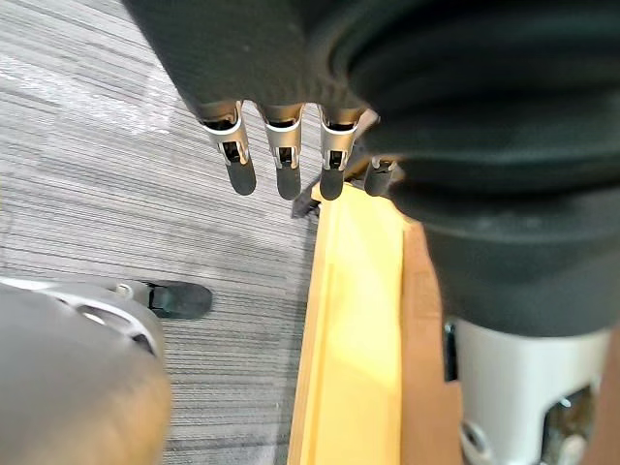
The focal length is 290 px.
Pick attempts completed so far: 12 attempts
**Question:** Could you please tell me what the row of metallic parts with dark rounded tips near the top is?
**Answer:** They appear to be the fingers of a robotic hand.

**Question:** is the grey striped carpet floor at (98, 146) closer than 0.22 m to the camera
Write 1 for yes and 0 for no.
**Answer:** 0

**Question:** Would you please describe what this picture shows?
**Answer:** A close-up view shows dark and silver robotic parts with black-tipped fingers above a grey streaked floor, beside a long yellow object and a brownish-orange surface.

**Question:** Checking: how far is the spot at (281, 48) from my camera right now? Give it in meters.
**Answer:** Approximately 0.065 m.

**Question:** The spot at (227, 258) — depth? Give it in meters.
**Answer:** That's 0.550 m.

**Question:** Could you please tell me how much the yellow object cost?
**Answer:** Can't tell from the photo.

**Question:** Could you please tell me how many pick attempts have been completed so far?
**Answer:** So far, 12 attempts have been completed.

